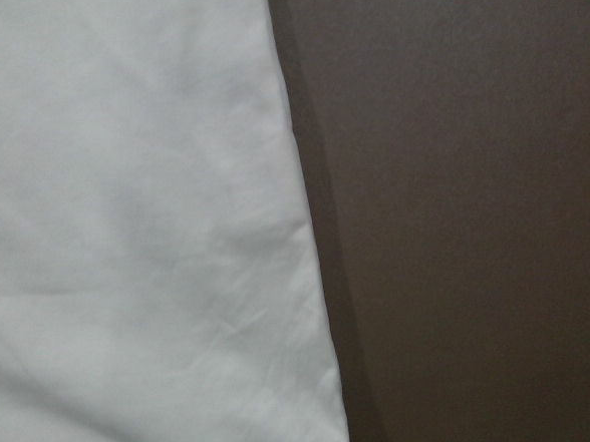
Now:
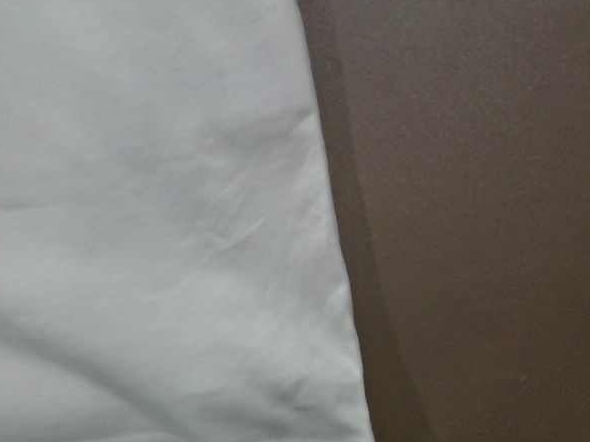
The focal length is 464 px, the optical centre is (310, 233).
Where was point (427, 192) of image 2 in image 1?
[404, 289]
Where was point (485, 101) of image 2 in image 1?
[450, 212]
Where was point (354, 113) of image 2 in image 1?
[341, 221]
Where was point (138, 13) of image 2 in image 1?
[159, 134]
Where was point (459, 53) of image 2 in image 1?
[427, 172]
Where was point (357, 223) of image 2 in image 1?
[345, 314]
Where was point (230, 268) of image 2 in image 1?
[237, 351]
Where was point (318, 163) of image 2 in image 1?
[311, 263]
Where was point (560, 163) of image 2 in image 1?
[514, 266]
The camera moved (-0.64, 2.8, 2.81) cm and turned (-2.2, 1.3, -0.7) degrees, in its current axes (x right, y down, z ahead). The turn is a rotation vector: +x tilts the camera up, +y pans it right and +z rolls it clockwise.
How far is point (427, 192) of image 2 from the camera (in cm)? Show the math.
Same point in image 1: (404, 289)
Lens distortion: small
Without the rotation = (404, 289) rotated by (2.2, -1.3, 0.7) degrees = (392, 272)
Parallax in y = 272 - 192 = 80 px
Pixels from centre = 272 - 233 = 39 px
Depth = (focal length * move down - pixels from centre * move ahead) / parallax = (464 * 2.8 - 39 * 2.81) / 80 = (1299.2 - 109.59) / 80 = 1189.61 / 80 = 14.9 cm
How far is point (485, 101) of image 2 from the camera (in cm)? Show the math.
Same point in image 1: (450, 212)
Lens distortion: small
Without the rotation = (450, 212) rotated by (2.2, -1.3, 0.7) degrees = (439, 196)
Parallax in y = 196 - 101 = 95 px
Pixels from centre = 196 - 233 = -37 px
Depth = (focal length * move down - pixels from centre * move ahead) / parallax = (464 * 2.8 - (-37) * 2.81) / 95 = (1299.2 - (-103.97)) / 95 = 1403.17 / 95 = 14.8 cm
